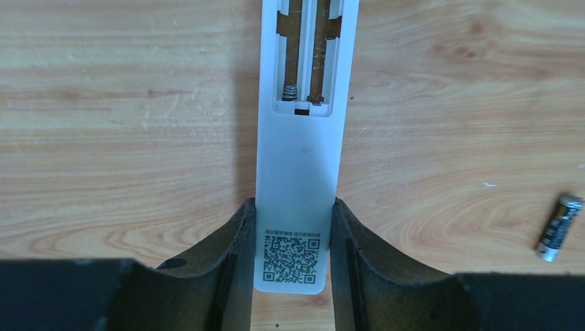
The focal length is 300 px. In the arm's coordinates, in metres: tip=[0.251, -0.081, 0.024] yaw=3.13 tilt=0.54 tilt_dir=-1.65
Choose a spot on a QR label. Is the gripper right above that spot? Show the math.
QR label: at (291, 252)
Where the gripper would land: (294, 203)
Offset right in the image ≈ -0.002 m
Offset up in the image ≈ -0.014 m
Image right, in the arm's axes = (cos(yaw), sin(yaw)) = (cos(3.13), sin(3.13)) = (-1.000, 0.012)
Image up, in the arm's axes = (-sin(yaw), cos(yaw)) = (-0.012, -1.000)
Move = offset right * image right + offset up * image up = -0.002 * (-1.000, 0.012) + (-0.014) * (-0.012, -1.000) = (0.002, 0.014) m
Goal = tip + move = (0.251, -0.081) + (0.002, 0.014) = (0.253, -0.067) m
Length of the move = sqrt(0.002^2 + 0.014^2) = 0.014 m
Lined up (within 0.02 m)? 0.014 < 0.02, so yes
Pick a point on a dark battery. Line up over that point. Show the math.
Dark battery: at (567, 208)
Where the gripper would land: (294, 203)
Offset right in the image ≈ 0.157 m
Offset up in the image ≈ -0.008 m
Image right, in the arm's axes = (cos(yaw), sin(yaw)) = (cos(3.13), sin(3.13)) = (-1.000, 0.012)
Image up, in the arm's axes = (-sin(yaw), cos(yaw)) = (-0.012, -1.000)
Move = offset right * image right + offset up * image up = 0.157 * (-1.000, 0.012) + (-0.008) * (-0.012, -1.000) = (-0.157, 0.010) m
Goal = tip + move = (0.251, -0.081) + (-0.157, 0.010) = (0.094, -0.071) m
Length of the move = sqrt((-0.157)^2 + 0.010^2) = 0.157 m
Already lined up (within 0.02 m)? 0.157 >= 0.02, so no
